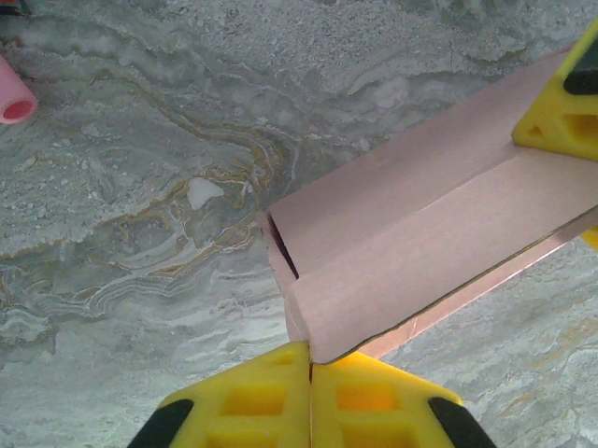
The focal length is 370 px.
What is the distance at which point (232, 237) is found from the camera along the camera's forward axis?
0.23m

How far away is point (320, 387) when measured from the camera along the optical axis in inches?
2.64

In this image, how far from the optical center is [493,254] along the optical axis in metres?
0.08

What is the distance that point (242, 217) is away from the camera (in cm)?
22.8

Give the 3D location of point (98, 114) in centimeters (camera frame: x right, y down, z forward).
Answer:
(-12.4, -6.7, 21.9)

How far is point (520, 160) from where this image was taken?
102 millimetres

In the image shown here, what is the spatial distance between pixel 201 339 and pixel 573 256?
0.824 feet

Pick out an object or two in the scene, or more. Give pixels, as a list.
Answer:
- short pink tube (11, 98)

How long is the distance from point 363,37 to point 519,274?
18.5cm

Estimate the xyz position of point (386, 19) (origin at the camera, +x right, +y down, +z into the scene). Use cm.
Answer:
(5.2, -12.9, 22.8)

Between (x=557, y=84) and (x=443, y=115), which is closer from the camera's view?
(x=557, y=84)

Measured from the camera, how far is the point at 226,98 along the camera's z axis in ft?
0.73

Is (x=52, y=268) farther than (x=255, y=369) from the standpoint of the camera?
Yes

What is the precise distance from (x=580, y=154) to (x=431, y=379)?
194 mm

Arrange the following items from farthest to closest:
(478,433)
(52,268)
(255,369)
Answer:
(52,268)
(255,369)
(478,433)

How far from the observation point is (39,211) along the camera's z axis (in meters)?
0.22

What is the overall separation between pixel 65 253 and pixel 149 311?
2.42 inches

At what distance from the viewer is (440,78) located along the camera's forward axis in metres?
0.23
